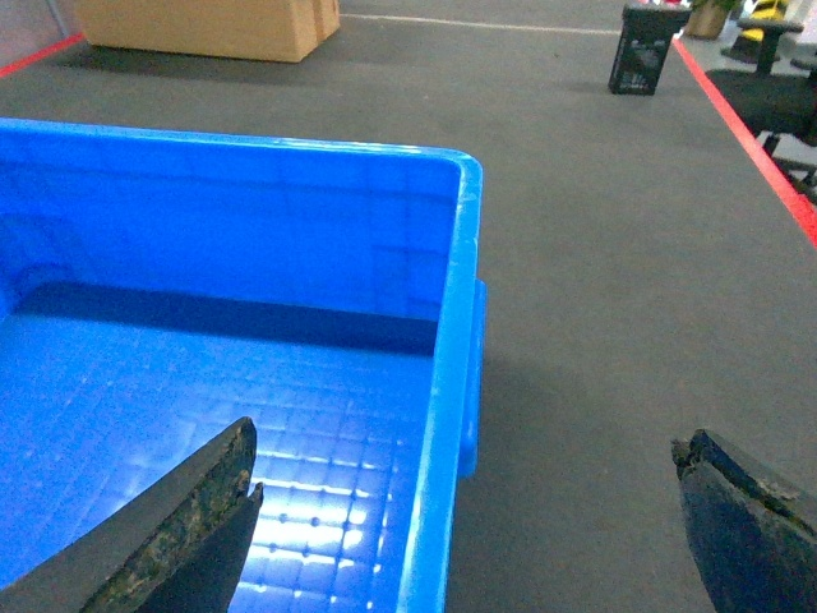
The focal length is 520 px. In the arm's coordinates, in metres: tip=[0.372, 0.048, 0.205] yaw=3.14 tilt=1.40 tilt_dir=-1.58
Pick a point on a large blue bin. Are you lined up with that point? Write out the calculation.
Large blue bin: at (322, 335)
Where the gripper would land if lowered vertically: (444, 605)
Offset right in the picture ~ -0.092 m
Offset up in the picture ~ 0.262 m
Picture right, in the arm's axes = (cos(yaw), sin(yaw)) = (cos(3.14), sin(3.14)) = (-1.000, 0.002)
Picture up, in the arm's axes = (-sin(yaw), cos(yaw)) = (-0.002, -1.000)
Move = offset right * picture right + offset up * picture up = -0.092 * (-1.000, 0.002) + 0.262 * (-0.002, -1.000) = (0.091, -0.262) m
New position = tip + move = (0.372, 0.048) + (0.091, -0.262) = (0.463, -0.214) m
Distance to move = sqrt(0.091**2 + (-0.262)**2) = 0.277 m
Lined up (within 0.02 m)? 0.277 >= 0.02, so no
